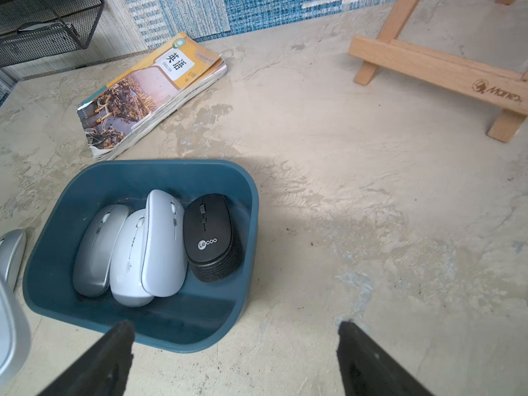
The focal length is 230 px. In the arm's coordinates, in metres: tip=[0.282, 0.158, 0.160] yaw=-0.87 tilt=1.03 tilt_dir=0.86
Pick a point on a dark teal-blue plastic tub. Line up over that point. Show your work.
Dark teal-blue plastic tub: at (187, 321)
Going straight down, the gripper lands at: (276, 348)
Offset right in the image ≈ -0.091 m
Offset up in the image ≈ 0.022 m
Image right, in the arm's axes = (cos(yaw), sin(yaw)) = (cos(-0.87), sin(-0.87)) = (0.645, -0.764)
Image up, in the arm's axes = (-sin(yaw), cos(yaw)) = (0.764, 0.645)
Move = offset right × image right + offset up × image up = -0.091 × (0.645, -0.764) + 0.022 × (0.764, 0.645) = (-0.042, 0.084) m
New position = tip + move = (0.282, 0.158) + (-0.042, 0.084) = (0.240, 0.242) m
Distance to move = √((-0.042)² + 0.084²) = 0.094 m
Already lined up (within 0.02 m)? 0.094 ≥ 0.02, so no
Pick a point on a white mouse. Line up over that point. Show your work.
White mouse: at (129, 293)
Going straight down, the gripper lands at: (276, 348)
Offset right in the image ≈ -0.149 m
Offset up in the image ≈ 0.046 m
Image right, in the arm's axes = (cos(yaw), sin(yaw)) = (cos(-0.87), sin(-0.87)) = (0.645, -0.764)
Image up, in the arm's axes = (-sin(yaw), cos(yaw)) = (0.764, 0.645)
Move = offset right × image right + offset up × image up = -0.149 × (0.645, -0.764) + 0.046 × (0.764, 0.645) = (-0.061, 0.144) m
New position = tip + move = (0.282, 0.158) + (-0.061, 0.144) = (0.221, 0.302) m
Distance to move = √((-0.061)² + 0.144²) = 0.156 m
Already lined up (within 0.02 m)? 0.156 ≥ 0.02, so no
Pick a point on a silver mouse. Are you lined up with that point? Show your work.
Silver mouse: at (97, 244)
Going straight down, the gripper lands at: (276, 348)
Offset right in the image ≈ -0.207 m
Offset up in the image ≈ 0.102 m
Image right, in the arm's axes = (cos(yaw), sin(yaw)) = (cos(-0.87), sin(-0.87)) = (0.645, -0.764)
Image up, in the arm's axes = (-sin(yaw), cos(yaw)) = (0.764, 0.645)
Move = offset right × image right + offset up × image up = -0.207 × (0.645, -0.764) + 0.102 × (0.764, 0.645) = (-0.056, 0.224) m
New position = tip + move = (0.282, 0.158) + (-0.056, 0.224) = (0.226, 0.382) m
Distance to move = √((-0.056)² + 0.224²) = 0.231 m
Lined up (within 0.02 m)? 0.231 ≥ 0.02, so no
